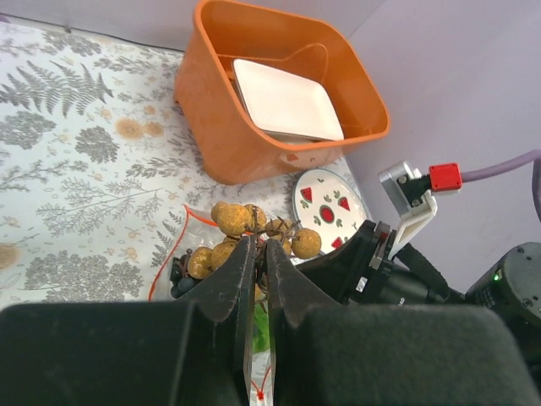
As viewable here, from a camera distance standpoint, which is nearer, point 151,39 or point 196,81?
point 196,81

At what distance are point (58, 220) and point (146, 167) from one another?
148 mm

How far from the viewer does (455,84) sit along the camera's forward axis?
65.7 centimetres

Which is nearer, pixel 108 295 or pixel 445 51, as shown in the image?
pixel 108 295

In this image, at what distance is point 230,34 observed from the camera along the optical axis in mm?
580

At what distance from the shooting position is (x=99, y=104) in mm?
513

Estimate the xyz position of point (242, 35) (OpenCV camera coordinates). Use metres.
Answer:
(-0.039, -0.310, 0.597)

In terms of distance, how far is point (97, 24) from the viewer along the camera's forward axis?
565 millimetres

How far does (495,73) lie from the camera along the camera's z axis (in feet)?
1.983

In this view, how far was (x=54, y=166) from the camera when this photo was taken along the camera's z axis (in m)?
0.440

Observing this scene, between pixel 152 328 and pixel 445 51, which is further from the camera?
pixel 445 51

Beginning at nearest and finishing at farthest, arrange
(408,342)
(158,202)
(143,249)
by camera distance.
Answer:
(408,342) < (143,249) < (158,202)

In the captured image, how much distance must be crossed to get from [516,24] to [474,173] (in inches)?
21.62

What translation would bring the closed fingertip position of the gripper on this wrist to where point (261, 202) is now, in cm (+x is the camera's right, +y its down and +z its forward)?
(-0.3, -2.4, 46.4)

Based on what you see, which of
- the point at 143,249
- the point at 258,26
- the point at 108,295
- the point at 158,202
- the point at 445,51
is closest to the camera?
the point at 108,295

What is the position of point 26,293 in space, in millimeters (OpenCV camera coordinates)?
(-268, 99, 370)

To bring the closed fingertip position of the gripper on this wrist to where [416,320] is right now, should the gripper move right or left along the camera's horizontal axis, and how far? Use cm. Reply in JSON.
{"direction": "right", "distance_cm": 1.6}

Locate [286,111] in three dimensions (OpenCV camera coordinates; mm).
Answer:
(42, -177, 621)

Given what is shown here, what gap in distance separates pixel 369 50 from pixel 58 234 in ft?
2.478

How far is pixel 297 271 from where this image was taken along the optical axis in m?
0.101

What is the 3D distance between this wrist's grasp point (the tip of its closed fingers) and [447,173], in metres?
0.152

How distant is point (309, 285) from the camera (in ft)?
0.295

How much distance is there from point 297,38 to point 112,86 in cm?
37.9

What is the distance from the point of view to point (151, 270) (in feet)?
1.497

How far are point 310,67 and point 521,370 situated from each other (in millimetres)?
785

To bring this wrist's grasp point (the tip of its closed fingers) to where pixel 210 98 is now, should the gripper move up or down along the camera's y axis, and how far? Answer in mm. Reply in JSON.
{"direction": "up", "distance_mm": 175}

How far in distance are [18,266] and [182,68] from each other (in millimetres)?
366
